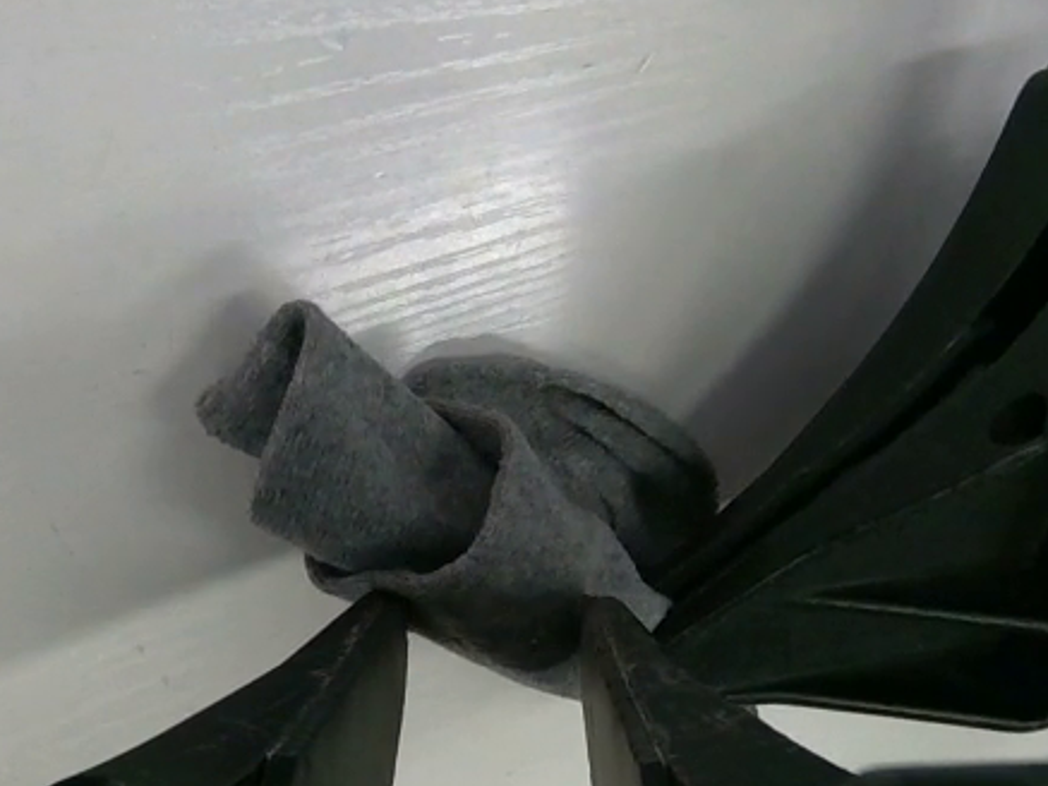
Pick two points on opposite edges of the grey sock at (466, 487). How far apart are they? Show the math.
Real span ≈ 7.4 cm
Opposite edges: (226, 376), (639, 567)
Span in pixels = sqrt((639 - 226)^2 + (567 - 376)^2) = 455 px
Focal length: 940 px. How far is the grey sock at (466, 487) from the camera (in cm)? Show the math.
Depth = focal length * real span / span in pixels = 940 * 7.4 / 455 = 15.3 cm
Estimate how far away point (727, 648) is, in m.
0.167
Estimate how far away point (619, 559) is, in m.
0.157
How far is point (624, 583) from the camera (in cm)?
15.6
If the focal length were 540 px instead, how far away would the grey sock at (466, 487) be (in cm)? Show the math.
Depth = focal length * real span / span in pixels = 540 * 7.4 / 455 = 8.8 cm
